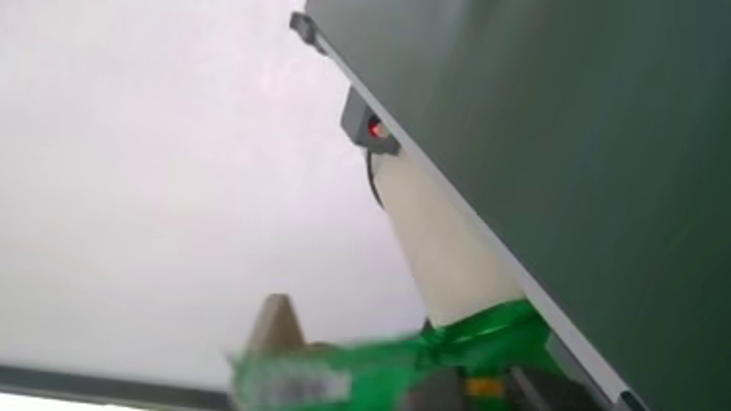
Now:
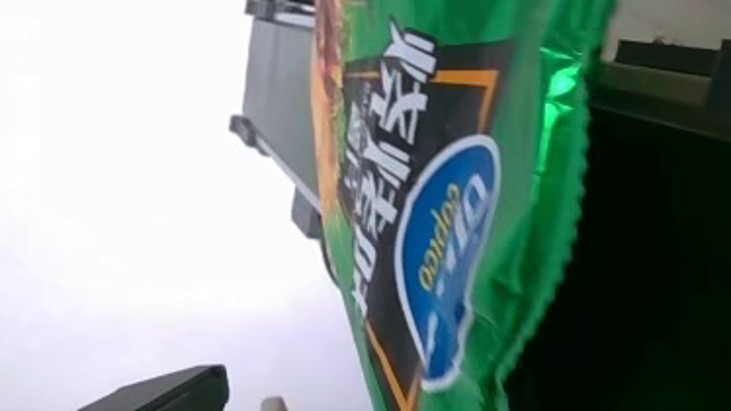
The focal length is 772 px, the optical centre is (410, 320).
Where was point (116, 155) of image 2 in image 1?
[169, 41]
